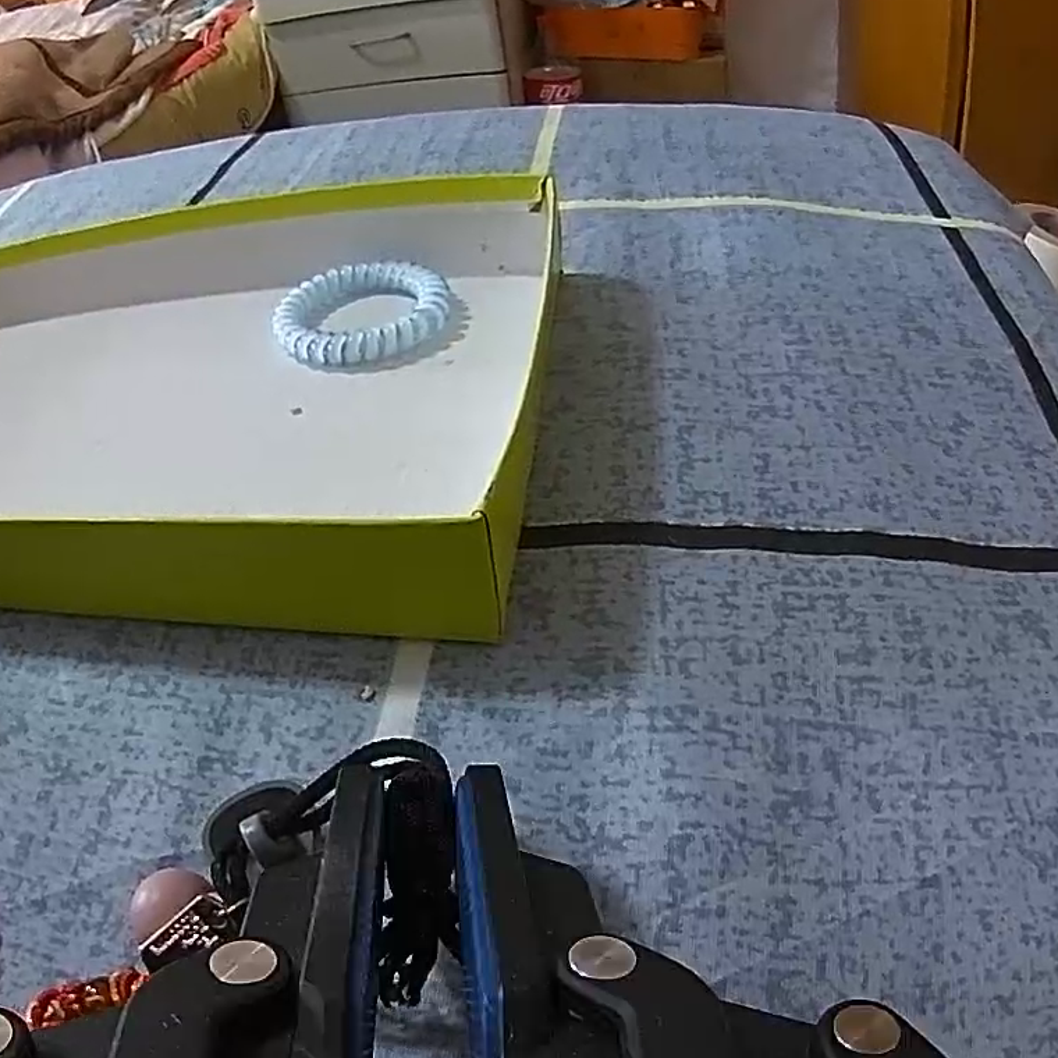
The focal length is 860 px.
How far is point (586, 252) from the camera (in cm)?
26.0
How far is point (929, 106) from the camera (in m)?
0.798
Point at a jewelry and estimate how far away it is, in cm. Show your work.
Location: (295, 326)
Opposite edges: (271, 324), (453, 306)
Size in the image = sqrt((453 - 271)^2 + (324 - 306)^2) = 183 px
Actual size: about 5.3 cm
Depth = focal length * actual size / size in the image = 860 * 5.3 / 183 = 24.9 cm
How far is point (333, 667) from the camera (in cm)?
16.6
